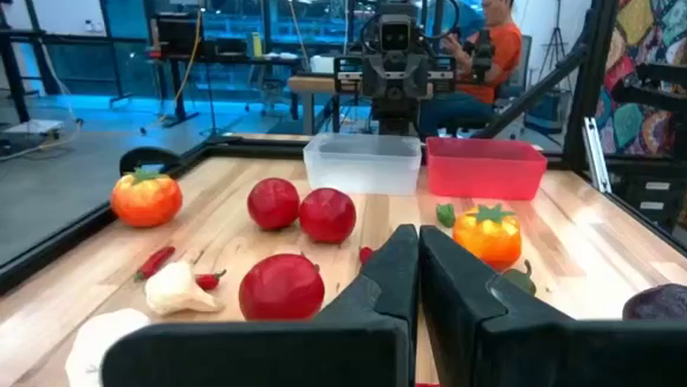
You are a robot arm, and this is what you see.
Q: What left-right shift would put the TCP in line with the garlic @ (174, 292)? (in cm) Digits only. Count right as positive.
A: -19.0
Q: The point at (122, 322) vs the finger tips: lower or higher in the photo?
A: lower
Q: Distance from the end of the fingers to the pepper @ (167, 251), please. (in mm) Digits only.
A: 402
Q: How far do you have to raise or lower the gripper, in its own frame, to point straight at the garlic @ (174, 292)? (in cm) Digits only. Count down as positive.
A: 14.9
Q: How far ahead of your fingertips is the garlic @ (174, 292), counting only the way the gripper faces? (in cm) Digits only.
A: 17.7
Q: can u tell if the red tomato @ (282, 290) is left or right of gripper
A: left
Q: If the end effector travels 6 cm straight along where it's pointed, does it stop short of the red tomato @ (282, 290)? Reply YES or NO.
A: YES
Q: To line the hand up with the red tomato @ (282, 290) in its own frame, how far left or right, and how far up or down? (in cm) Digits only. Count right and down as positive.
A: -8.7, 12.5
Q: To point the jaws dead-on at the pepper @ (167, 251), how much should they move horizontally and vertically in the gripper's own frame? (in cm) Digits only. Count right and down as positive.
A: -24.8, 16.4
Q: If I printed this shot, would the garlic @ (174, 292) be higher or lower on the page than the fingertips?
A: lower
